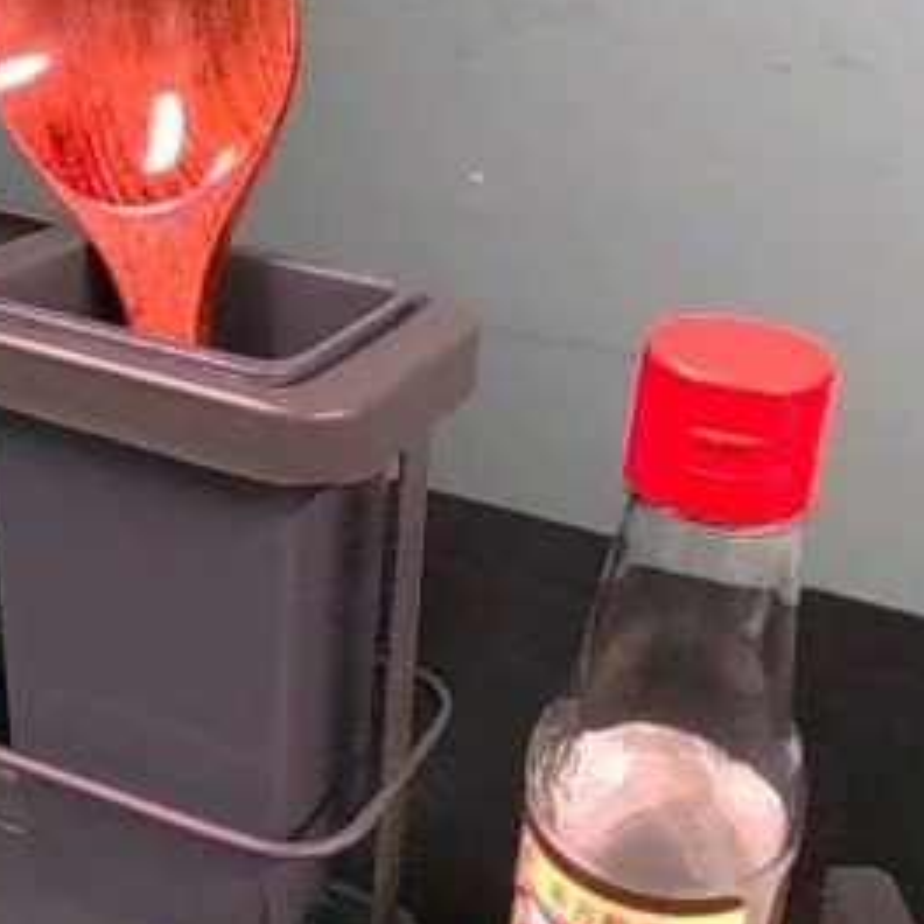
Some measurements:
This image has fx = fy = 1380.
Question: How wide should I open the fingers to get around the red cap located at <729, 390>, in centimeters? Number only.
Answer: 3

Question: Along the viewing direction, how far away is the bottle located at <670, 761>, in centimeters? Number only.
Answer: 22

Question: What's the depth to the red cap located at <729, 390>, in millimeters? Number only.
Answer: 194

